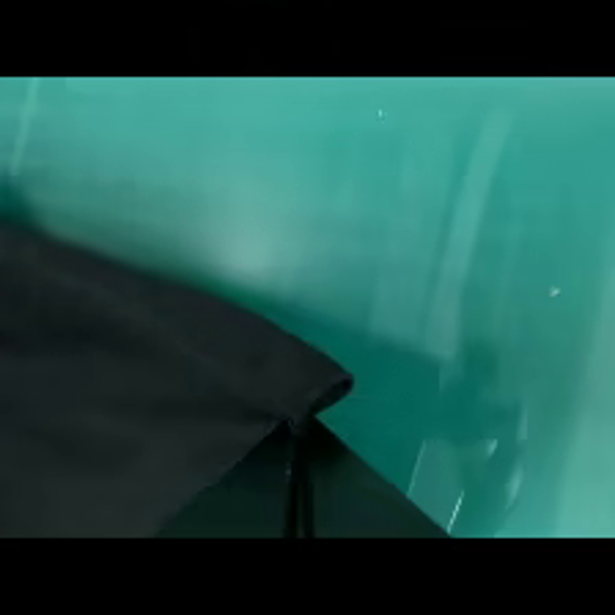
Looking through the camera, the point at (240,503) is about 11.4 cm away.
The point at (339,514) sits 11.4 cm from the camera.
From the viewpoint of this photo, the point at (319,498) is 12.1 cm away.
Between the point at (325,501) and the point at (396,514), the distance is 1.4 cm.
